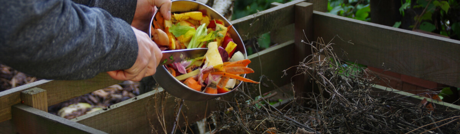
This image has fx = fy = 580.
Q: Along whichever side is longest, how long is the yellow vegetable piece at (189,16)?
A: ~5.7 cm
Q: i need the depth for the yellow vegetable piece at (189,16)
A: ~115.8 cm
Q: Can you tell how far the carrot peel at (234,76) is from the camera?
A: ~109.7 cm
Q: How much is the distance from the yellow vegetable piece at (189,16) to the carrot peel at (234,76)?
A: ~16.3 cm
